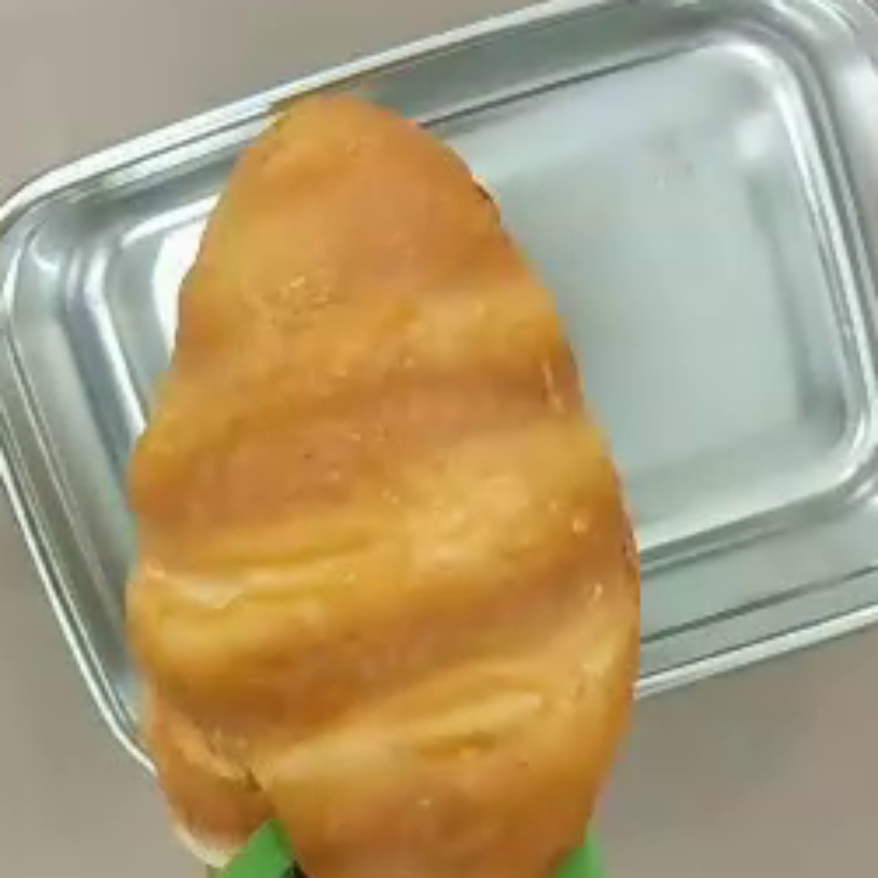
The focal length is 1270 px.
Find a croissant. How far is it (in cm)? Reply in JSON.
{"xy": [383, 585], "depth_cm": 11.3}
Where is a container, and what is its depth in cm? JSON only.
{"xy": [708, 141], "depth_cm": 26.1}
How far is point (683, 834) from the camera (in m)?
0.309
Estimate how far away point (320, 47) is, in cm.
26.4
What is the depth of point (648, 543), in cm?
27.6
